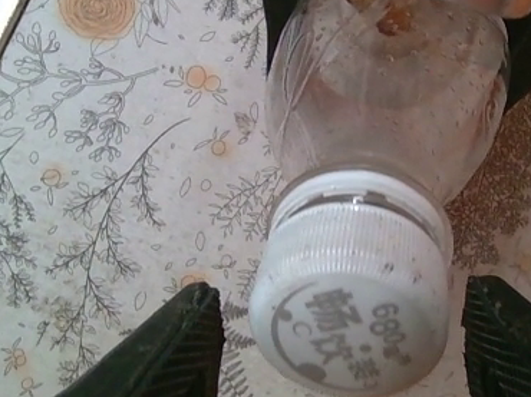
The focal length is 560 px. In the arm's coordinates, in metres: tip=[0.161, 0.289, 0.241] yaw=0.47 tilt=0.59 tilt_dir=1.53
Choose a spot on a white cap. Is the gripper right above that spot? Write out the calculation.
White cap: at (352, 303)
Where the gripper would land: (343, 305)
Gap right in the image ≈ -0.002 m
Gap up in the image ≈ 0.004 m
Image right, in the arm's axes = (cos(yaw), sin(yaw)) = (cos(0.47), sin(0.47)) = (0.892, 0.453)
Image up, in the arm's axes = (-sin(yaw), cos(yaw)) = (-0.453, 0.892)
Move = gap right * image right + gap up * image up = -0.002 * (0.892, 0.453) + 0.004 * (-0.453, 0.892) = (-0.004, 0.003) m
Goal = tip + move = (0.161, 0.289) + (-0.004, 0.003) = (0.157, 0.292) m
Length of the move = sqrt((-0.004)^2 + 0.003^2) = 0.005 m
Lined up (within 0.02 m)? 0.005 < 0.02, so yes
